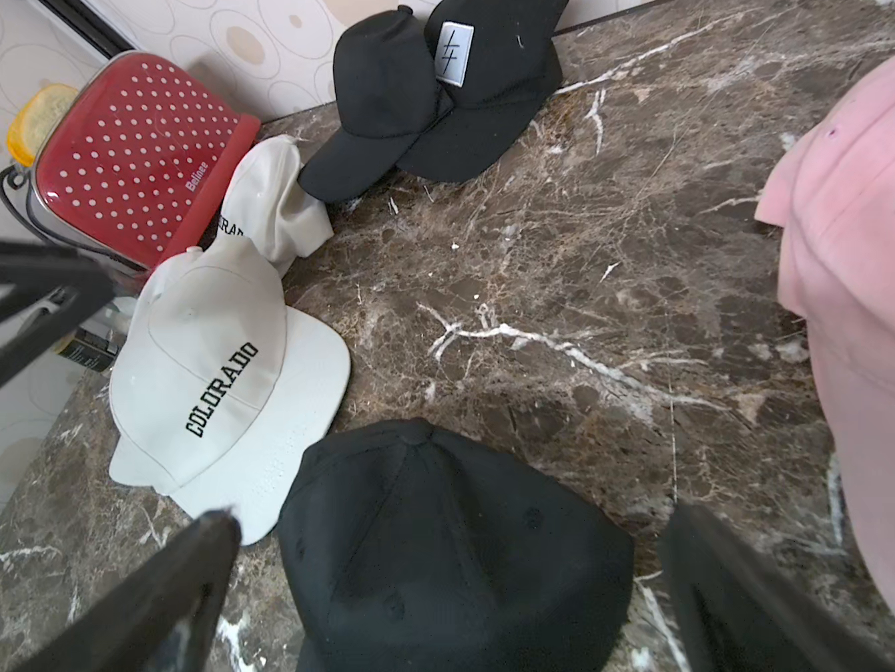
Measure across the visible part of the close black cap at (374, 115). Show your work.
True size ~ 10.8 cm
Endpoints: (333, 75), (407, 148)
Size in the image = sqrt((407 - 333)**2 + (148 - 75)**2) = 104 px
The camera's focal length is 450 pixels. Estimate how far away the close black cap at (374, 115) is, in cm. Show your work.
Distance from the camera = focal length * true size / size in the image = 450 * 10.8 / 104 = 46.7 cm
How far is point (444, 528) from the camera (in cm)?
20.0
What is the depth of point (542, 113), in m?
0.419
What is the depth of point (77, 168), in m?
0.518
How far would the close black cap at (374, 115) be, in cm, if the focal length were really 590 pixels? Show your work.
Distance from the camera = focal length * true size / size in the image = 590 * 10.8 / 104 = 61.3 cm
